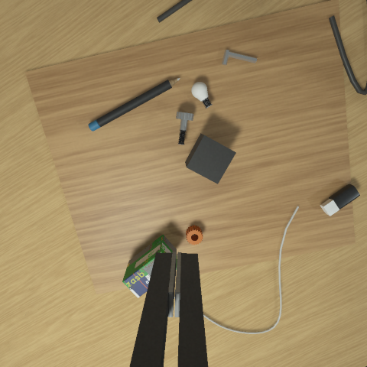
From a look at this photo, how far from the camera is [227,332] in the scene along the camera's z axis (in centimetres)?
47.4

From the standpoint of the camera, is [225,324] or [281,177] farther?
[225,324]

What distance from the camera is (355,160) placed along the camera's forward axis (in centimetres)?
41.2

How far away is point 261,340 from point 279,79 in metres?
0.43

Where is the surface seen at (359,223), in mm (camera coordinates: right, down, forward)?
(276, 63, 435)

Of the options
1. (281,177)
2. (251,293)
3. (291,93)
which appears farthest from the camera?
(251,293)

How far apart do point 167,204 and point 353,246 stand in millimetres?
306

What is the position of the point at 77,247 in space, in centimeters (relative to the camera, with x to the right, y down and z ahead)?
(-16.9, 10.2, 42.8)

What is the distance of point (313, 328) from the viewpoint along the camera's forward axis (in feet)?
1.57

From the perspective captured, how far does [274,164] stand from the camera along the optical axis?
406 millimetres

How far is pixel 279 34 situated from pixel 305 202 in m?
0.24

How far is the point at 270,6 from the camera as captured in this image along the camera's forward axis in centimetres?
36.0

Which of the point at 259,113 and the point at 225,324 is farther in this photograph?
the point at 225,324

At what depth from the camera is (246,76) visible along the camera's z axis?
14.80 inches

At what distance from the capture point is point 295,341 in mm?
483

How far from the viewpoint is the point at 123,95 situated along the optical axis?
0.38 metres

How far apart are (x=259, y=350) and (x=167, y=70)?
48.9 centimetres
